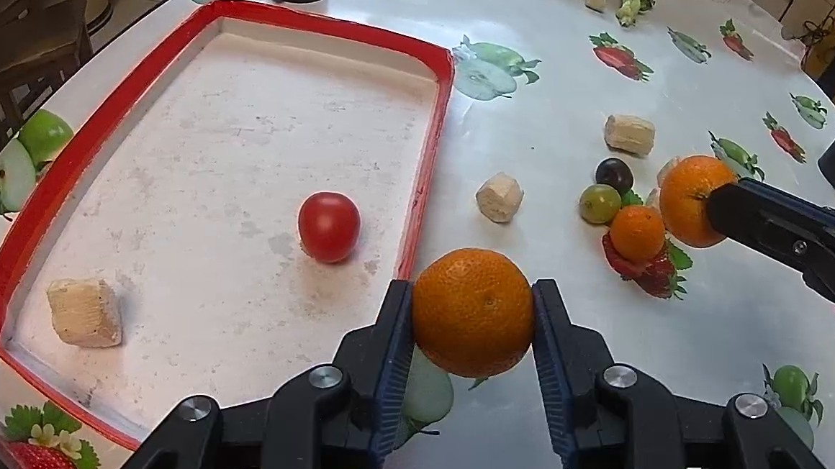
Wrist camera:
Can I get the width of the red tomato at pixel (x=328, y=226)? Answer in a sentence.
Side to side, the width of the red tomato at pixel (x=328, y=226) is about 3cm.
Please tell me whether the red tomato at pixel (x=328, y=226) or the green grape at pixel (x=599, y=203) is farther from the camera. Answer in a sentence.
As for the red tomato at pixel (x=328, y=226) and the green grape at pixel (x=599, y=203), the farther away is the green grape.
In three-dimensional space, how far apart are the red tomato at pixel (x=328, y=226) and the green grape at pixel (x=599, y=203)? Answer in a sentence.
The vector from the red tomato at pixel (x=328, y=226) to the green grape at pixel (x=599, y=203) has a length of 17cm.
